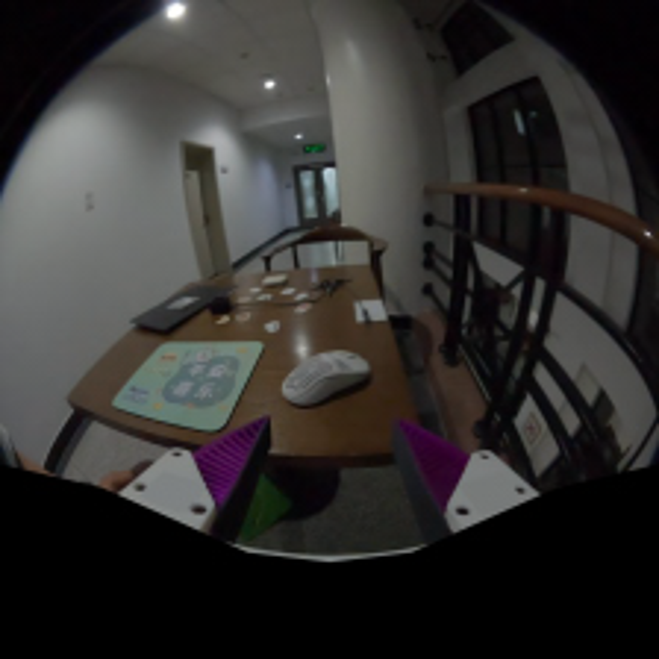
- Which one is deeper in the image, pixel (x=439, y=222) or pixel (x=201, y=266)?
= pixel (x=201, y=266)
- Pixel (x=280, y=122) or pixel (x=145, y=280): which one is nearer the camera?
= pixel (x=145, y=280)
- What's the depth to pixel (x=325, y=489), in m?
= 0.87
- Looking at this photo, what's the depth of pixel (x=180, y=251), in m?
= 2.60
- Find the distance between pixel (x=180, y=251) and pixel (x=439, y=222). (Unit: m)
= 2.75
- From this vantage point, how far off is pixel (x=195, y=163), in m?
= 2.93
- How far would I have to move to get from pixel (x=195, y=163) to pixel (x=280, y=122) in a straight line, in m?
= 1.76
